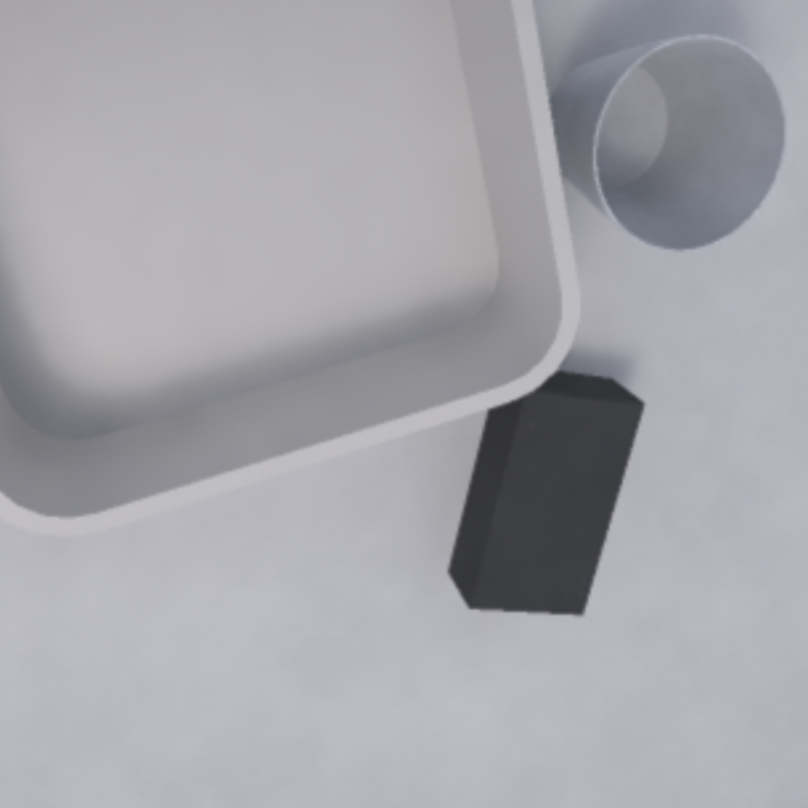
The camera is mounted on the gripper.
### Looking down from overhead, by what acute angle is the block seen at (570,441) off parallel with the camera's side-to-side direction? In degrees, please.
77°.

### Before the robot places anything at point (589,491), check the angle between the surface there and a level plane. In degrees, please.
0°.

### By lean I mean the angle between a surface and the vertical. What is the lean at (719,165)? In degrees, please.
9°.

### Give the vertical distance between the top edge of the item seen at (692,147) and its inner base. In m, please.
0.069 metres.

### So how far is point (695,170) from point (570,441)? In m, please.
0.121 metres.

